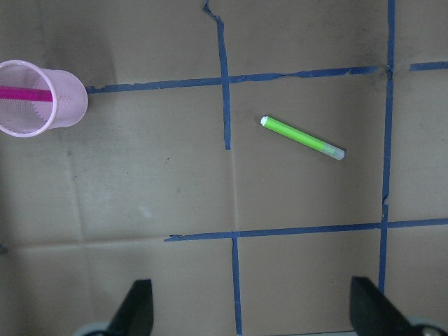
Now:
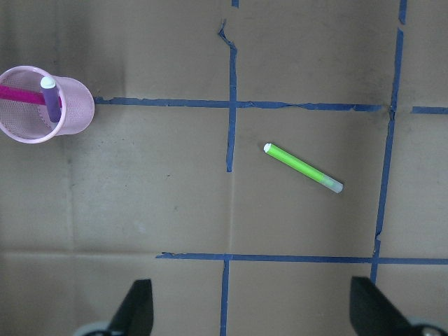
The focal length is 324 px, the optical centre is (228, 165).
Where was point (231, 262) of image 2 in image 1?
[239, 239]
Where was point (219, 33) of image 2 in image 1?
[204, 9]
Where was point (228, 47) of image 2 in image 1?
[214, 22]
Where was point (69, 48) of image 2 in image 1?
[56, 40]
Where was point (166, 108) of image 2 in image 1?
[159, 91]
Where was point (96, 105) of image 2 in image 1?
[89, 94]
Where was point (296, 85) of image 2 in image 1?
[287, 53]
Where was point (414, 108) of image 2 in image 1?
[412, 65]
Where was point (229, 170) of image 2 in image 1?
[228, 147]
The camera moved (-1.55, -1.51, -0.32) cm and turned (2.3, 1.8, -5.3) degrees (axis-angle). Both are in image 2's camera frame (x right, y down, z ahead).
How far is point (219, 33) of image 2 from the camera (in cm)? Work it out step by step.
In image 1: (204, 9)
Lens distortion: small
With the camera's turn undone = (204, 9) rotated by (-2.3, -1.8, 5.3) degrees = (208, 22)
Disparity in x = 208 - 219 = -11 px
Pixels from centre = 208 - 228 = -20 px
Depth = (focal length * move right - pixels from centre * move ahead) / disparity = (324 * (-1.55) - (-20) * (-0.32)) / (-11) = (-502.2 - 6.4) / (-11) = -508.6 / (-11) = 46.2 cm
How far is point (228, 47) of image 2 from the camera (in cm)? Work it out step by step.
In image 1: (214, 22)
Lens distortion: small
With the camera's turn undone = (214, 22) rotated by (-2.3, -1.8, 5.3) degrees = (217, 36)
Disparity in x = 217 - 228 = -11 px
Pixels from centre = 217 - 228 = -11 px
Depth = (focal length * move right - pixels from centre * move ahead) / disparity = (324 * (-1.55) - (-11) * (-0.32)) / (-11) = (-502.2 - 3.52) / (-11) = -505.72 / (-11) = 46.0 cm
